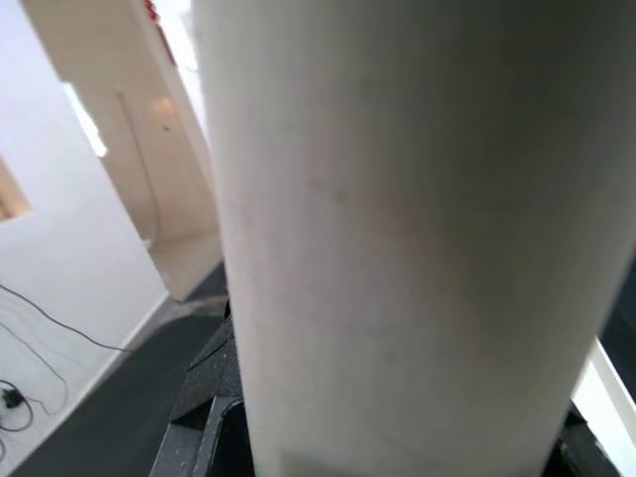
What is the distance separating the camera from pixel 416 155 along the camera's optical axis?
0.04 metres

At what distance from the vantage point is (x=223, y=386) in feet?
0.22

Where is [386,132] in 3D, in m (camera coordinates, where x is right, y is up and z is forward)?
(0.007, 0.011, 0.044)

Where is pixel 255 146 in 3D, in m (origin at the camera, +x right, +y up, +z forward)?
(-0.007, 0.010, 0.047)

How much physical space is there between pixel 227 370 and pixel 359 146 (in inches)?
1.82

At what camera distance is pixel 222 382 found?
6.7 centimetres

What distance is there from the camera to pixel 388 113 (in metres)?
0.04

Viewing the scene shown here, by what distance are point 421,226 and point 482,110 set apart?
0.54 inches

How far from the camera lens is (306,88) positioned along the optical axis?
0.142 feet

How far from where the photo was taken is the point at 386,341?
51 millimetres

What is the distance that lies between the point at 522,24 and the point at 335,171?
0.077 ft

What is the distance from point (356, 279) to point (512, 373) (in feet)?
0.08

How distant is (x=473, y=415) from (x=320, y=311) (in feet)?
0.09

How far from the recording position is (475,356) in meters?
0.05

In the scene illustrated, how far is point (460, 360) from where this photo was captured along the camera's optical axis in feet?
0.17

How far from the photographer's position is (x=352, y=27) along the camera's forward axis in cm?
4.1

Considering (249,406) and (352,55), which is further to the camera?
(249,406)

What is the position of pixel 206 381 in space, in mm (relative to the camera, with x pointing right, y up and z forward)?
(-19, -25, 69)

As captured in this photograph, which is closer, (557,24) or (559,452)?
(557,24)
